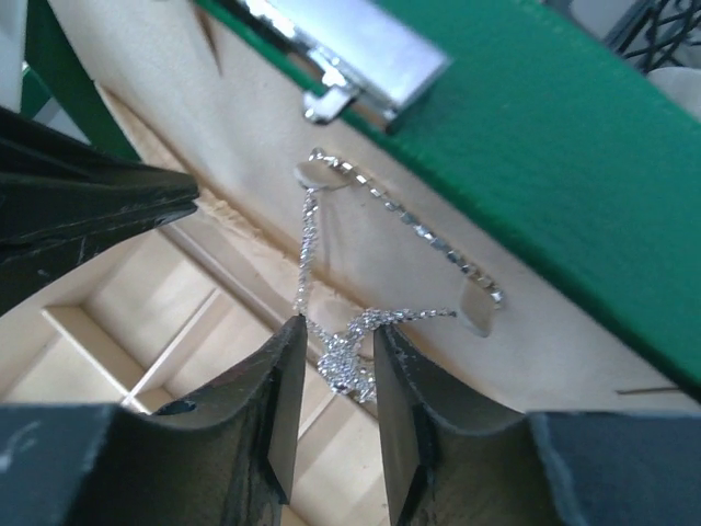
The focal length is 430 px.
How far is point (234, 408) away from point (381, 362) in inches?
2.10

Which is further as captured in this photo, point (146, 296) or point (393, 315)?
point (146, 296)

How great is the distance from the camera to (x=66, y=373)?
25.2 centimetres

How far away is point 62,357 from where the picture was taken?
0.253 metres

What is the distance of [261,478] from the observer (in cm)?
6.8

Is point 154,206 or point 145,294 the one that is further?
point 145,294

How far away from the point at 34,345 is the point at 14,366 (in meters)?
0.017

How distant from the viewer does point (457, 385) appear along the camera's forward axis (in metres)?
0.089

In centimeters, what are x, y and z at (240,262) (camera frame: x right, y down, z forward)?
(-5.2, -0.2, 20.5)

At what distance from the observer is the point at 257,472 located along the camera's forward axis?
6.5 centimetres

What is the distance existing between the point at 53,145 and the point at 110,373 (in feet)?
0.451

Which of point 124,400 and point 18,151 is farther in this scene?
point 124,400

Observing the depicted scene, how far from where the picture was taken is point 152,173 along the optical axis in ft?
0.510

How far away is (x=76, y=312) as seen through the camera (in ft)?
0.837

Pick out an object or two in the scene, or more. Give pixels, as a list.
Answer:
- fine silver chain necklace (307,247)
- silver link bracelet (422,232)

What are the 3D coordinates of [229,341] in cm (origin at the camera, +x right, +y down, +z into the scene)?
(-7.2, 4.4, 25.4)

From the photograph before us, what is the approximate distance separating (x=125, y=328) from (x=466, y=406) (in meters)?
0.241

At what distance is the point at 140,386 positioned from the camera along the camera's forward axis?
0.788ft
